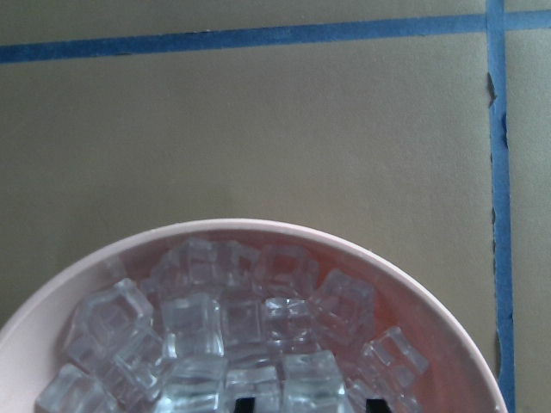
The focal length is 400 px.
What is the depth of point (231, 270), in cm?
17.8
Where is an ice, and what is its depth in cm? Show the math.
Pixel: (192, 317)
Opposite edges: (189, 295), (195, 353)
Apparent size = √((195 - 189)² + (353 - 295)²) = 58 px
Actual size ≈ 2.5 cm
Depth = focal length · actual size / apparent size = 400 · 2.5 / 58 = 17.2 cm
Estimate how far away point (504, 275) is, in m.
0.236
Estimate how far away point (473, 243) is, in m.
0.235
